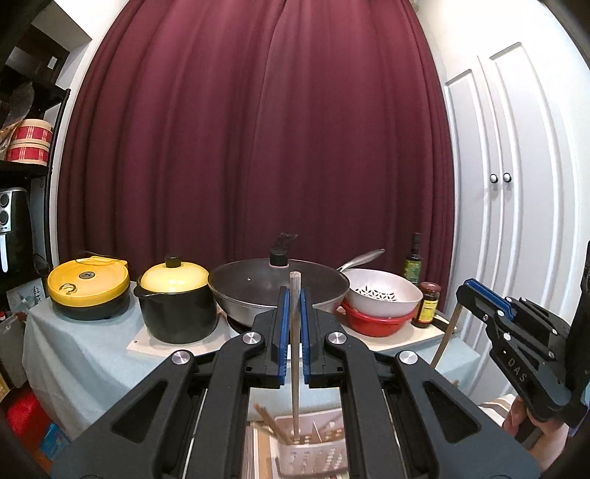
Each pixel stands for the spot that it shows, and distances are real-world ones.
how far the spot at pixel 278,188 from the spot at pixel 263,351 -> They're about 78.5 centimeters apart.
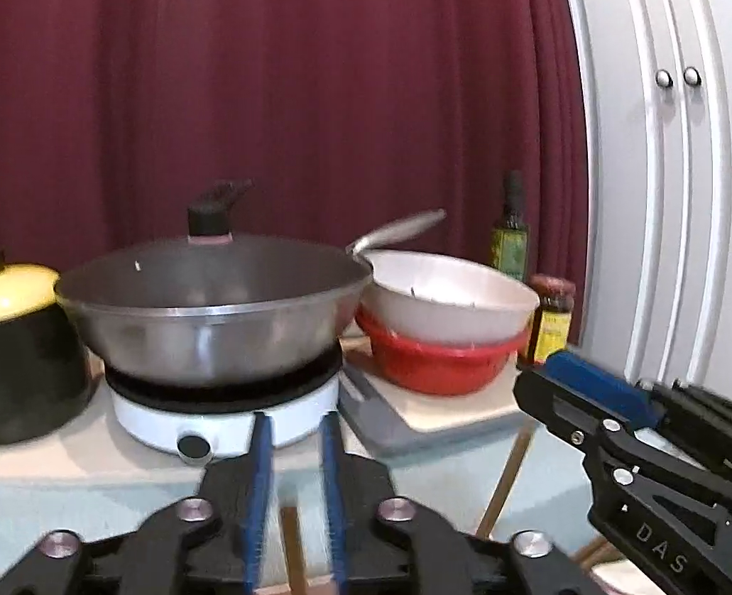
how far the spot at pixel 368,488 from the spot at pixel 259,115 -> They're about 75.5 centimeters apart.
